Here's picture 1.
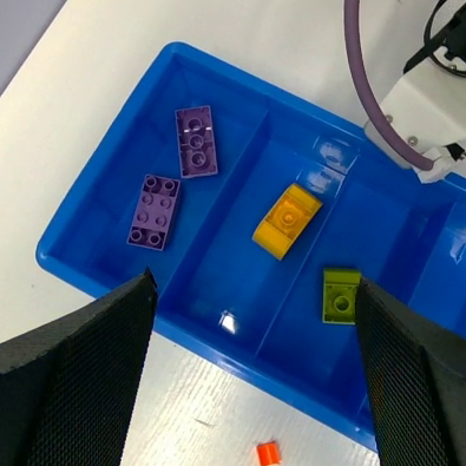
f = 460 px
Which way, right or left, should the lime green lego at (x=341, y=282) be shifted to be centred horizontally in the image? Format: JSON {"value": "left"}
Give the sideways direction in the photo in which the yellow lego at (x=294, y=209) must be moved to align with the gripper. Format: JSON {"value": "left"}
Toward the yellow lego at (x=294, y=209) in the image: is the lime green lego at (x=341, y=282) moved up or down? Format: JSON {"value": "up"}
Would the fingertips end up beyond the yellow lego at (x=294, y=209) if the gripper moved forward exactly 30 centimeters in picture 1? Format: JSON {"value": true}
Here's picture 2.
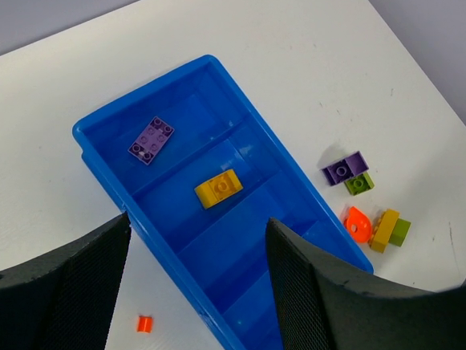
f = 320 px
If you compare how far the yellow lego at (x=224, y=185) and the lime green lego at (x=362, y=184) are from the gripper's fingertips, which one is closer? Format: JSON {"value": "yellow lego"}
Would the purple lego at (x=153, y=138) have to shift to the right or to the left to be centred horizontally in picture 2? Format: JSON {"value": "right"}
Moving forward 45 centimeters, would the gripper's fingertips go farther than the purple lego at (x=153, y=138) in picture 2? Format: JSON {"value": true}
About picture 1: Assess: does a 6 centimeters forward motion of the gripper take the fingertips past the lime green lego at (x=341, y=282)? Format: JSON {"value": false}
